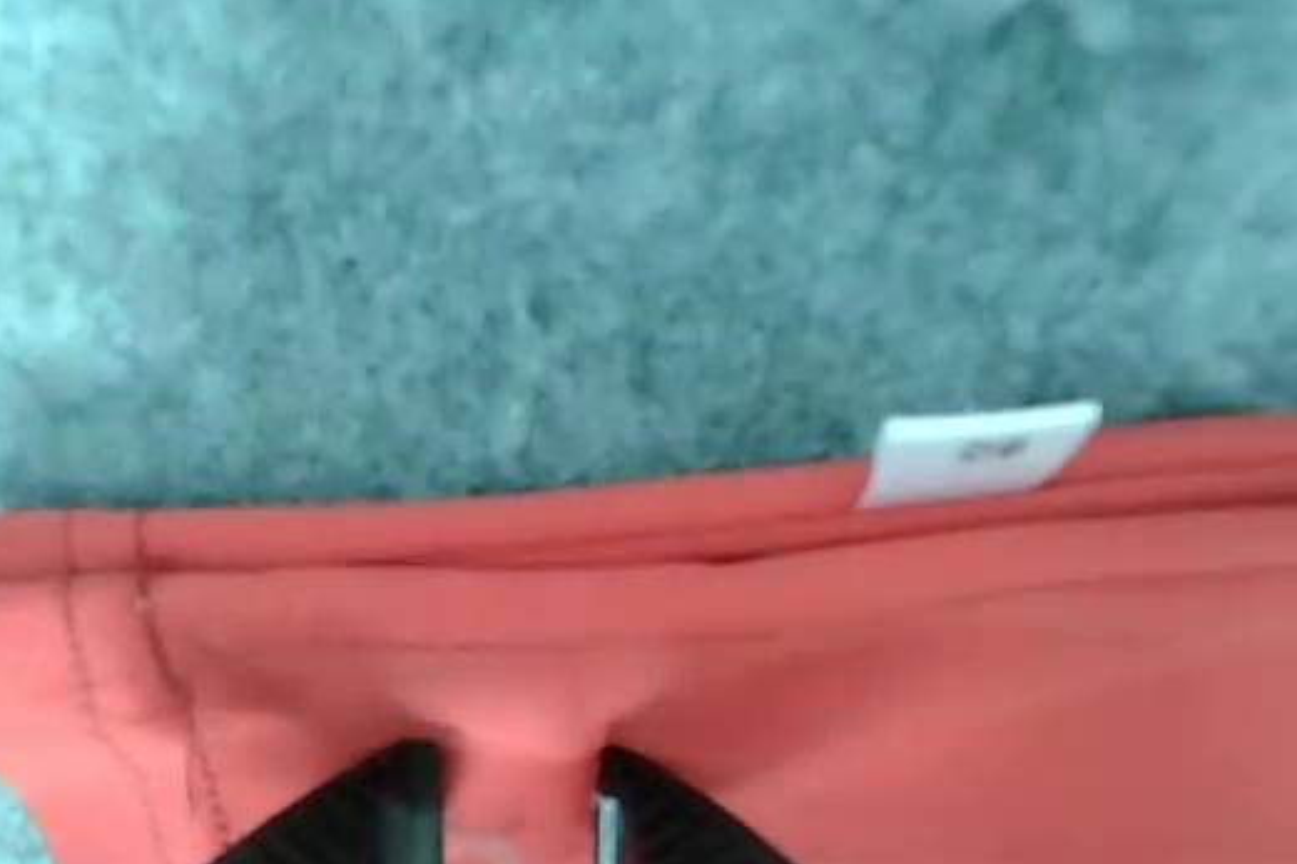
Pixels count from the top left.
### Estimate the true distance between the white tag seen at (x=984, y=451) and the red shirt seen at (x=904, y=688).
1.0 in

